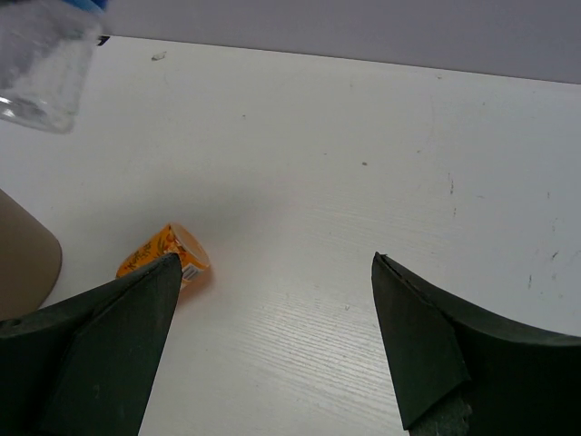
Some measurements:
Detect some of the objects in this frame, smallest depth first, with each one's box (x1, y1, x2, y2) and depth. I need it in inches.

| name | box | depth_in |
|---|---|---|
| orange cylindrical container | [116, 223, 210, 288] | 14.0 |
| beige rounded object | [0, 190, 62, 321] | 15.9 |

